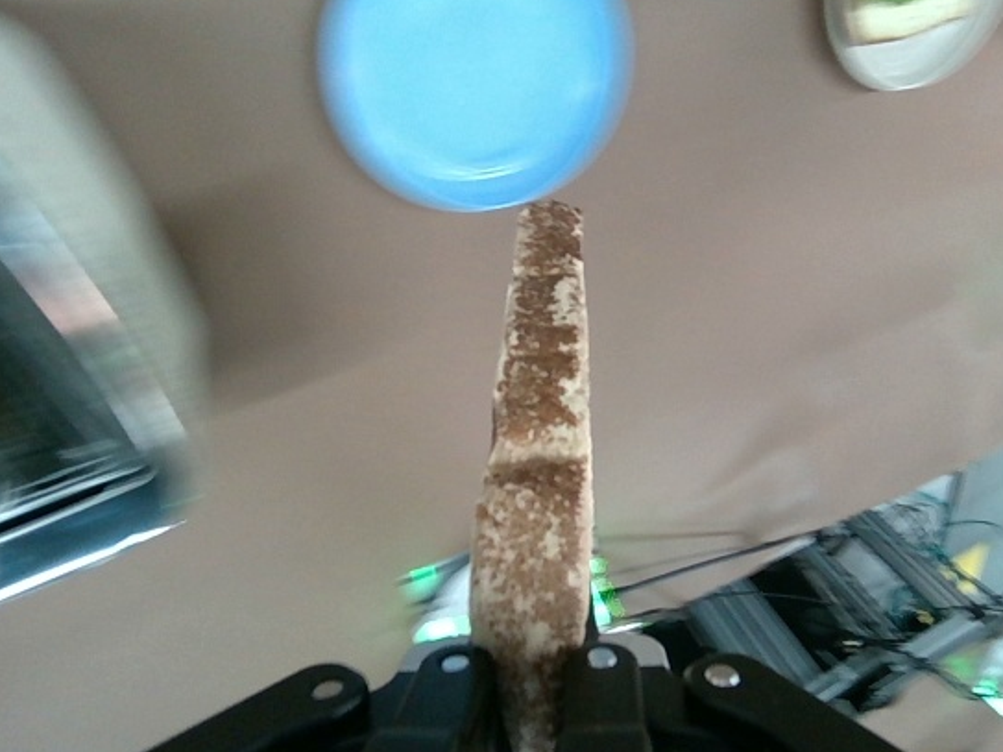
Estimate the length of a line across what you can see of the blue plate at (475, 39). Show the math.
Real size ≈ 22.4 cm
Opposite edges: (318, 55), (630, 55)
Apparent size = 630 - 318 = 312 px
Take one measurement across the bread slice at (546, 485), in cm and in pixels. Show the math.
Real size ≈ 1.8 cm
Opposite edges: (485, 483), (592, 488)
Apparent size = sqrt((592 - 485)^2 + (488 - 483)^2) = 107 px
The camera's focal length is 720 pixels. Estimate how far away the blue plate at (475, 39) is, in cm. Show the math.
Distance = focal length * real size / apparent size = 720 * 22.4 / 312 = 51.7 cm
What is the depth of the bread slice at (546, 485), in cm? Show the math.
Distance = focal length * real size / apparent size = 720 * 1.8 / 107 = 12.1 cm
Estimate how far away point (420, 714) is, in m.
0.10
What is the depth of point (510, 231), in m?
0.57
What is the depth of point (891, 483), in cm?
102.2
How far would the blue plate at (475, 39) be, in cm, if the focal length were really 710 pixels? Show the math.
Distance = focal length * real size / apparent size = 710 * 22.4 / 312 = 51.0 cm
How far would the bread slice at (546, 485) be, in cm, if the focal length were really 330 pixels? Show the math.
Distance = focal length * real size / apparent size = 330 * 1.8 / 107 = 5.6 cm
